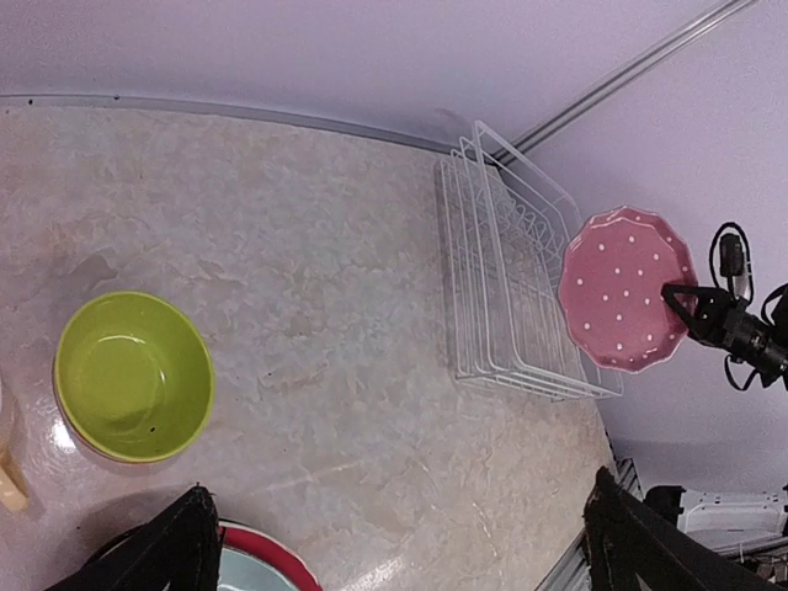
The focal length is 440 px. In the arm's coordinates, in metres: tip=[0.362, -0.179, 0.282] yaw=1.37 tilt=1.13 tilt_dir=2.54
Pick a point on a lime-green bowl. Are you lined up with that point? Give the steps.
Lime-green bowl: pixel (132, 360)
Going straight down, the gripper lands at: (172, 505)
Gap right in the picture ≈ -0.052 m
Gap up in the picture ≈ 0.097 m
Picture right, in the arm's axes = (cos(yaw), sin(yaw)) = (cos(1.37), sin(1.37)) = (0.199, 0.980)
Picture up, in the arm's axes = (-sin(yaw), cos(yaw)) = (-0.980, 0.199)
Move = gap right × picture right + gap up × picture up = -0.052 × (0.199, 0.980) + 0.097 × (-0.980, 0.199) = (-0.105, -0.032) m
Goal = tip + move = (0.362, -0.179) + (-0.105, -0.032) = (0.257, -0.211) m
Length of the move = √((-0.105)² + (-0.032)²) = 0.110 m
Lined up (within 0.02 m)? 0.110 ≥ 0.02, so no
